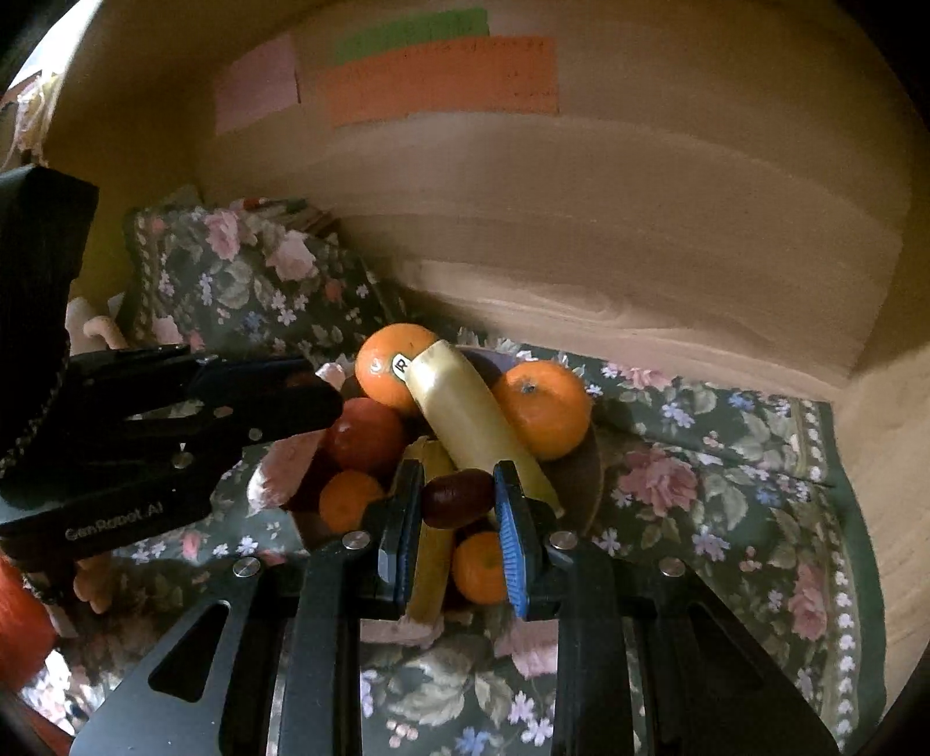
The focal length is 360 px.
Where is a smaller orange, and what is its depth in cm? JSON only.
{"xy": [544, 407], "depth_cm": 19.0}
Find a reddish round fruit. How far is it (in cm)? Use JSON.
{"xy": [367, 434], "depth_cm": 19.2}
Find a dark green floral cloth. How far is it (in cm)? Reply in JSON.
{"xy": [727, 483], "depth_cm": 19.2}
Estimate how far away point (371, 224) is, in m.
0.311
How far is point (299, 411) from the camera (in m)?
0.123
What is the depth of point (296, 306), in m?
0.272
